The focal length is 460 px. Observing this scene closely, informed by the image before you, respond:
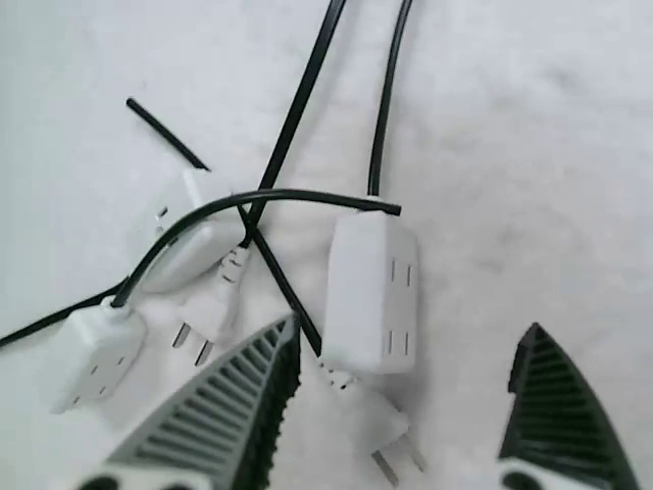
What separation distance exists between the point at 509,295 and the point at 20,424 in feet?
0.90

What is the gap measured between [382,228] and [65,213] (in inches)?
6.91

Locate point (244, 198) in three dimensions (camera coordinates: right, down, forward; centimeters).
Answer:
(-3.1, -1.7, 17.6)

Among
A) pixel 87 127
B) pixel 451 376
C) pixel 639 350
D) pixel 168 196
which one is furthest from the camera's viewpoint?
pixel 87 127

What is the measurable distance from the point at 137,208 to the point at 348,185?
10.8cm

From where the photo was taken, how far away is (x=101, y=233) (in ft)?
0.76

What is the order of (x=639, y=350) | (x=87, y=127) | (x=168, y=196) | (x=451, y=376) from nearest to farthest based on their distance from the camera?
(x=639, y=350) < (x=451, y=376) < (x=168, y=196) < (x=87, y=127)

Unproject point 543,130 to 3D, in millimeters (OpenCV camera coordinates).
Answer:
(74, -39, 158)

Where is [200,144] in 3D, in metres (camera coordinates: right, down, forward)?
(-0.057, -0.045, 0.207)

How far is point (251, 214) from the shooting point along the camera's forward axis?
0.20 metres

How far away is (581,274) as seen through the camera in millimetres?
156

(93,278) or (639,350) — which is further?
(93,278)

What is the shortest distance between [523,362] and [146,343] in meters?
0.18

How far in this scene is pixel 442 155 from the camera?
0.17 meters

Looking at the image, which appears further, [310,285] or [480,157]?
[310,285]

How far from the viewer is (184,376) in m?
0.22

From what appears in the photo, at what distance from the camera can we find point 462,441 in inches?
6.89

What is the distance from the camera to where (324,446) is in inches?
7.72

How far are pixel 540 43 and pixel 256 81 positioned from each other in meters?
0.11

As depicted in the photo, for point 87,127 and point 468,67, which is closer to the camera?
point 468,67

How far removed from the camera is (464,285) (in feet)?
0.56

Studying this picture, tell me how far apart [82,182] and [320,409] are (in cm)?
16.3

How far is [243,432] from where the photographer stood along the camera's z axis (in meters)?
0.09
